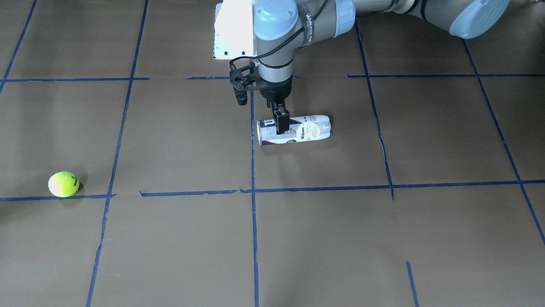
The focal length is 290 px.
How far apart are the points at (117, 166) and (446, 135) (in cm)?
100.7
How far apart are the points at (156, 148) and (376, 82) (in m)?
0.755
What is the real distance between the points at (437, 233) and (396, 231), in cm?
11.4
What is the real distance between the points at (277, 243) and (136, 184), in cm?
42.4
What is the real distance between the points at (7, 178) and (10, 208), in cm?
9.4
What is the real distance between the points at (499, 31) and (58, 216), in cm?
162.2
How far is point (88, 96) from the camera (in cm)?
93.5
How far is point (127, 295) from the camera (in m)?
0.711
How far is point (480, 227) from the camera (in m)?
0.816
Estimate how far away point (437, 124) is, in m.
0.955
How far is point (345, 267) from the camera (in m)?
0.757
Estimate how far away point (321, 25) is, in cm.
53.9
